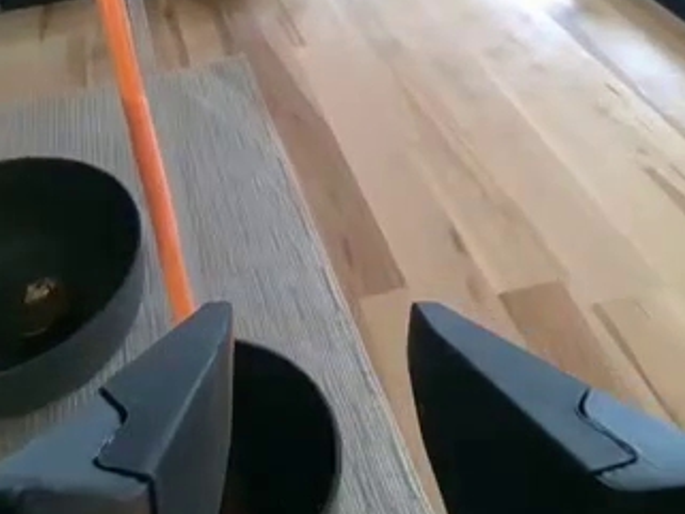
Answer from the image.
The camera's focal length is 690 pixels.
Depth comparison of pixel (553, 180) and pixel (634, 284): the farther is pixel (553, 180).
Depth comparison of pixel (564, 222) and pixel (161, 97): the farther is pixel (161, 97).
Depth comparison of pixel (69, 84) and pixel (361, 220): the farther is pixel (69, 84).
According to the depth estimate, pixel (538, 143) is 49.1 cm from the camera.
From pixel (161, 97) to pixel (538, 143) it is 29.0 cm.
